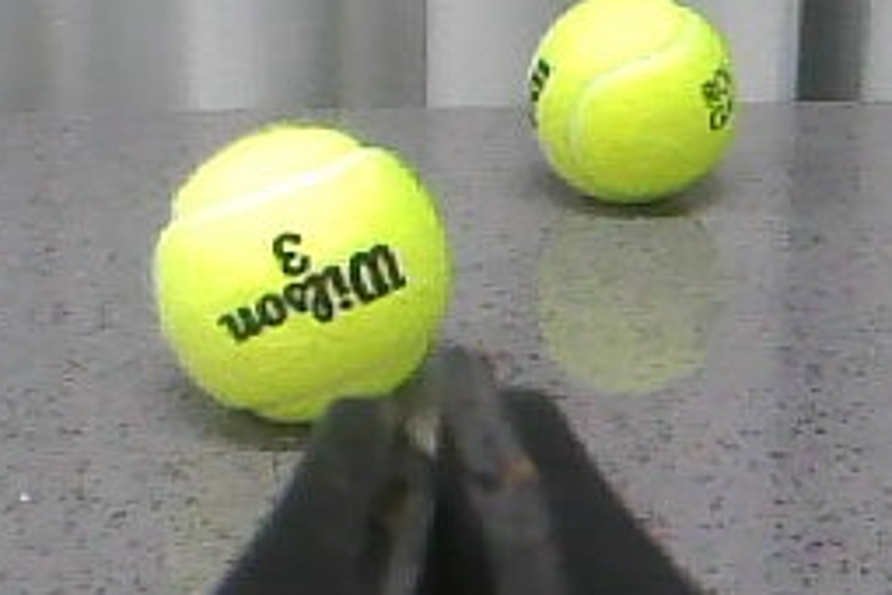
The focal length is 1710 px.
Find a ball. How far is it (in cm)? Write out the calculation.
Position in the image: (299, 253)
Endpoints: (251, 412), (352, 136)
Size in pixels = sqrt((352 - 251)**2 + (412 - 136)**2) = 294 px
Real size ~ 6.6 cm
Distance = focal length * real size / size in pixels = 1710 * 6.6 / 294 = 38.4 cm
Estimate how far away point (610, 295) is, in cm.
47.9
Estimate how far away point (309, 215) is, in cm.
37.6
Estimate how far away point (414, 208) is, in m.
0.394
